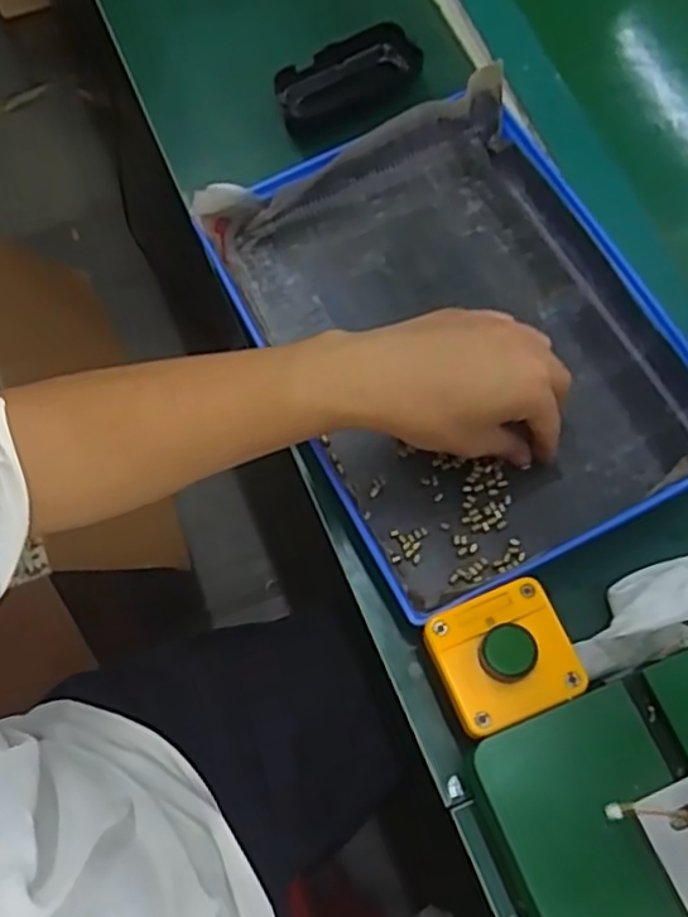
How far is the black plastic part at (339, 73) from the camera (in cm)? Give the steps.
Opposite edges: (280, 110), (418, 47)
Physical size ≈ 11.5 cm
Apparent size = √((418 − 280)² + (110 − 47)²) = 152 px
Focal length ≈ 790 px
Depth = focal length × physical size ÷ apparent size = 790 × 11.5 ÷ 152 = 59.8 cm
